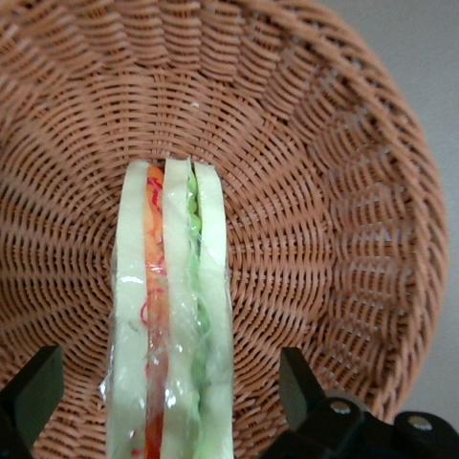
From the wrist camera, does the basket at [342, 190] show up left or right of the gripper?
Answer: right
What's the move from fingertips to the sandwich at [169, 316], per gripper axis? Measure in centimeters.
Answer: left: 0.1; up: 2.2; back: 1.2
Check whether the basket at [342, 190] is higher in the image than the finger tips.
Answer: yes
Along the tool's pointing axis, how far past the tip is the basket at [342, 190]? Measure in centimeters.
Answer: 5.1
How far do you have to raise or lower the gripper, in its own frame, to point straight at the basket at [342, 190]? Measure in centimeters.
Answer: up: 6.9
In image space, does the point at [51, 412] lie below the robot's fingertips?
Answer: yes
